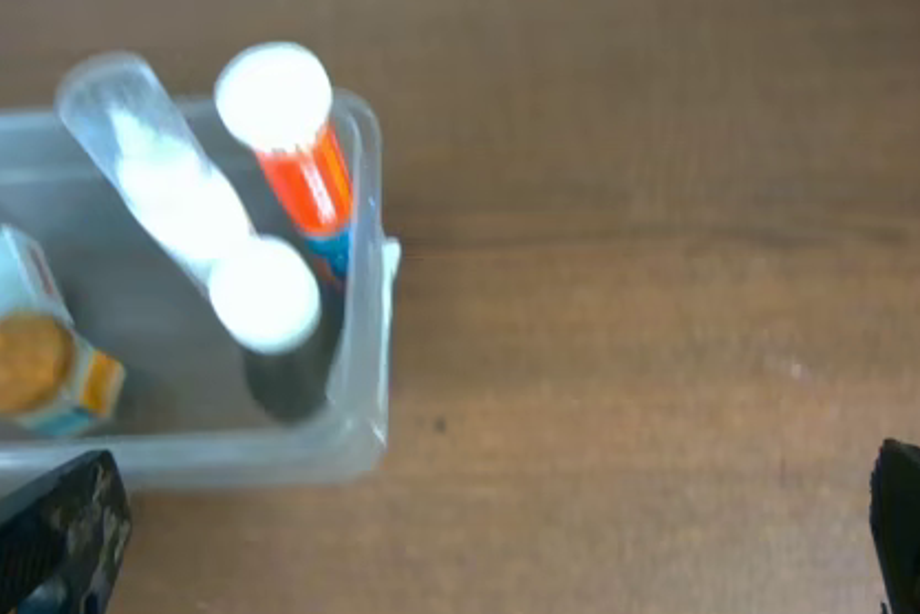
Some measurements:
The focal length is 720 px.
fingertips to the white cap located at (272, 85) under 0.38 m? yep
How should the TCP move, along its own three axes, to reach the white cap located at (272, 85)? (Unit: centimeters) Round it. The hand-frame displacement from the fingertips to the white cap located at (272, 85) is 6 cm left, 2 cm up and 15 cm forward.
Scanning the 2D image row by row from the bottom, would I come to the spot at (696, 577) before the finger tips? Yep.
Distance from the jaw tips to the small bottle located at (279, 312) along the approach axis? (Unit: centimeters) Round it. 11 cm.
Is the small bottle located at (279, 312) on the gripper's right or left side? Hmm, left.
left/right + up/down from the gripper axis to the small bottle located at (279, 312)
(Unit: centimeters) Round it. It's 6 cm left and 4 cm down in the gripper's frame.
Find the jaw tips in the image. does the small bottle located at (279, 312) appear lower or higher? The small bottle located at (279, 312) is higher in the image.
